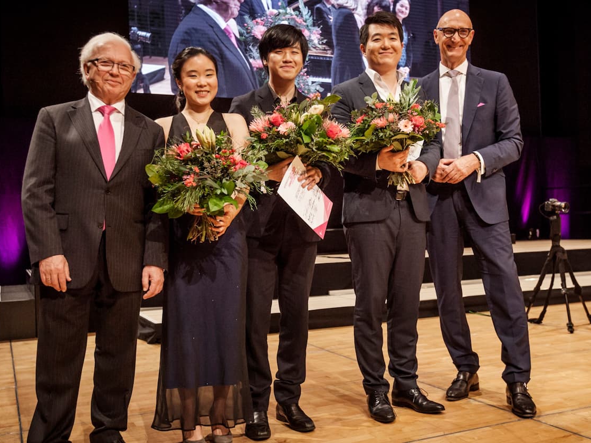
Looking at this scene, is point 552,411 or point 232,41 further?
point 232,41

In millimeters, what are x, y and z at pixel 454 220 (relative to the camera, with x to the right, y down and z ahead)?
(766, -4, 2930)

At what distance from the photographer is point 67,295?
227cm

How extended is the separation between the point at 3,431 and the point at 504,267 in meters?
2.38

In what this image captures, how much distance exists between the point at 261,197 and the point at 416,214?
2.34 feet

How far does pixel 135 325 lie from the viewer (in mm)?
2418

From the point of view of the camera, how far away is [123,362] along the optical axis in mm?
2370

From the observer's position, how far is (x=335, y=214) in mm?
9728

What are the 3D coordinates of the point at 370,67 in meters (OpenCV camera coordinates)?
(0.36, -0.73, 2.88)

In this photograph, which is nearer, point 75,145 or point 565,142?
point 75,145

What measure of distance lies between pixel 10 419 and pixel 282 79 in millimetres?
2052

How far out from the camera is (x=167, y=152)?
2.21 metres

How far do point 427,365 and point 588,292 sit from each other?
353 cm

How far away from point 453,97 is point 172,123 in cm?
139

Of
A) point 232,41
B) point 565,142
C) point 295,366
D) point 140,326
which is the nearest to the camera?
point 295,366

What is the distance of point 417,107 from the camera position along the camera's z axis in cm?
253

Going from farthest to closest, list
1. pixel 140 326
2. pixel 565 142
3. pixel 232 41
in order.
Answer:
pixel 565 142, pixel 232 41, pixel 140 326

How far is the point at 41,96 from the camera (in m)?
7.94

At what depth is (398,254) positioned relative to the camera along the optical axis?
9.02ft

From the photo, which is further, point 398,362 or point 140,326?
point 140,326

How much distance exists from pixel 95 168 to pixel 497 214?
70.5 inches

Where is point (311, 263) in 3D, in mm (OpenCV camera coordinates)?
(68, 180, 2630)

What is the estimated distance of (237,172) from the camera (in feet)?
7.07
